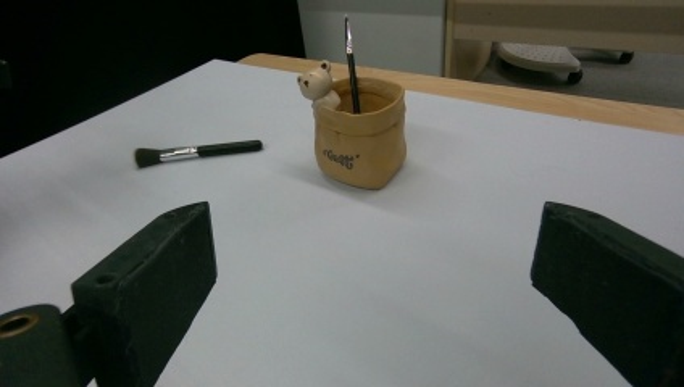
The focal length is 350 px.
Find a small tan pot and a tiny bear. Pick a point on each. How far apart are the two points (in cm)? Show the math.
Small tan pot: pixel (360, 147), depth ≈ 28.5 cm
Tiny bear: pixel (315, 81), depth ≈ 27.4 cm
Difference in the image plane ≈ 6.2 cm
Depth difference = 28.5 - 27.4 = 1.1 cm
Straight-line distance = sqrt(difference in the image plane^2 + depth difference^2) = sqrt(6.2^2 + 1.1^2) = 6.3 cm
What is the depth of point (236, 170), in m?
0.37
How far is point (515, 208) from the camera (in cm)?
27.5
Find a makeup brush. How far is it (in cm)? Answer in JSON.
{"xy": [149, 157], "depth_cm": 39.4}
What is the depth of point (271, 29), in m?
1.56
